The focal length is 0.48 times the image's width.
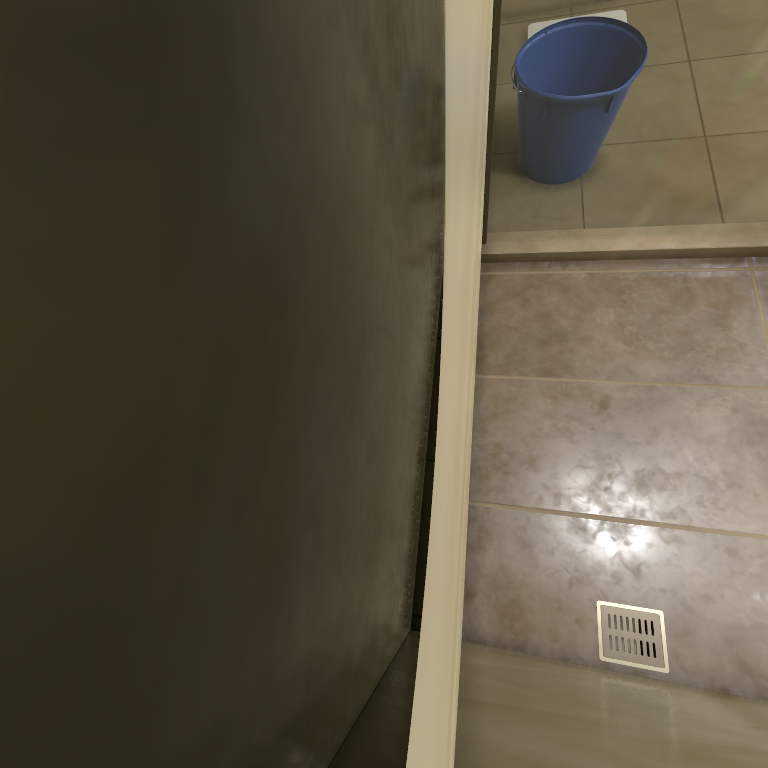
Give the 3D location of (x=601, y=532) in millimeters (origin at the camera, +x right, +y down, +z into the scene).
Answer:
(431, 294, 767)

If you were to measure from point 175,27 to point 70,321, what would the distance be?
0.347 feet

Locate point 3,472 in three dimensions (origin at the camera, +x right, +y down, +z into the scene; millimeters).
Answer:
(-85, 20, 87)

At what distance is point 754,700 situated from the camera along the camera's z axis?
0.63 m

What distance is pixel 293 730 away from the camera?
24.7 cm

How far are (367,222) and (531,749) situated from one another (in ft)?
1.77

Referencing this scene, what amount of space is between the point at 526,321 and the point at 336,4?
80.5 cm

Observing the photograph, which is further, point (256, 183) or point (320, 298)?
point (320, 298)

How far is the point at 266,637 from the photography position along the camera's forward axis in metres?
0.21

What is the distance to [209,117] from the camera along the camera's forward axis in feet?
0.48

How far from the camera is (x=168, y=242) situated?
0.424 feet

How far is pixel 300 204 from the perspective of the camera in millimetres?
221

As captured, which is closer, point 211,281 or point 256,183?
point 211,281

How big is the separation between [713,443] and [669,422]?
0.08m

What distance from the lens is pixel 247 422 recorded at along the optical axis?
0.18 metres

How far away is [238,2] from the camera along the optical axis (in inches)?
6.24

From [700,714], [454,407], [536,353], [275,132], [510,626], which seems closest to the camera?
[454,407]

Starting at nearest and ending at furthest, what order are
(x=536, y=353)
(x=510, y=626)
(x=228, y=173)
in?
1. (x=228, y=173)
2. (x=510, y=626)
3. (x=536, y=353)

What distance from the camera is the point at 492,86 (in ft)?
2.16

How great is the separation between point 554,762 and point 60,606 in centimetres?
47.7

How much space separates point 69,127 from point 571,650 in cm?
92.7

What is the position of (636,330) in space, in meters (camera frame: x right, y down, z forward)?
(0.584, -0.124, 0.896)

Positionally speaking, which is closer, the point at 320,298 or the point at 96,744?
the point at 96,744
